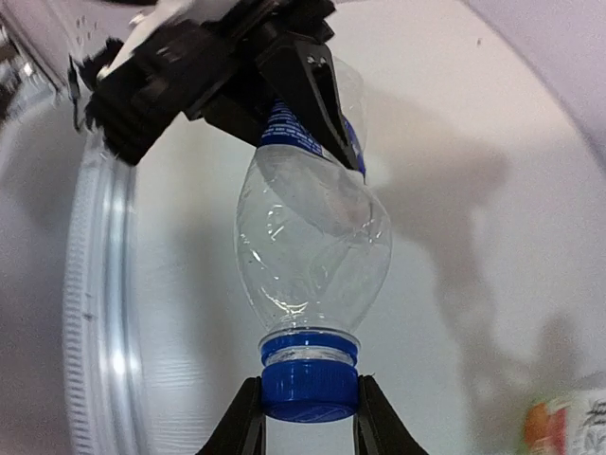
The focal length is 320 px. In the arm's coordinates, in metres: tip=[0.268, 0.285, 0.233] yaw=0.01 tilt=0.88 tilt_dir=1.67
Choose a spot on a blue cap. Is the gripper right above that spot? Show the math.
Blue cap: at (304, 391)
Spot straight below the gripper: (308, 393)
Gap right in the image: about 0.000 m
Gap up in the image: about 0.002 m
Image right, in the arm's axes = (cos(yaw), sin(yaw)) = (cos(0.01), sin(0.01)) = (1.000, 0.010)
Image up, in the arm's axes = (-sin(yaw), cos(yaw)) = (-0.010, 1.000)
Move = gap right * image right + gap up * image up = 0.000 * (1.000, 0.010) + 0.002 * (-0.010, 1.000) = (0.000, 0.002) m
Target = tip + move = (0.268, 0.285) + (0.000, 0.002) = (0.268, 0.287) m
Distance to move = sqrt(0.000^2 + 0.002^2) = 0.002 m
Lined up (within 0.02 m)? 0.002 < 0.02, so yes
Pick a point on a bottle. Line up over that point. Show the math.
Bottle: at (314, 231)
Spot straight below the gripper: (308, 393)
Gap right in the image: about 0.004 m
Gap up in the image: about 0.053 m
Image right, in the arm's axes = (cos(yaw), sin(yaw)) = (cos(0.01), sin(0.01)) = (1.000, 0.010)
Image up, in the arm's axes = (-sin(yaw), cos(yaw)) = (-0.010, 1.000)
Move = gap right * image right + gap up * image up = 0.004 * (1.000, 0.010) + 0.053 * (-0.010, 1.000) = (0.003, 0.053) m
Target = tip + move = (0.268, 0.285) + (0.003, 0.053) = (0.271, 0.338) m
Distance to move = sqrt(0.003^2 + 0.053^2) = 0.053 m
Already lined up (within 0.02 m)? 0.053 >= 0.02, so no
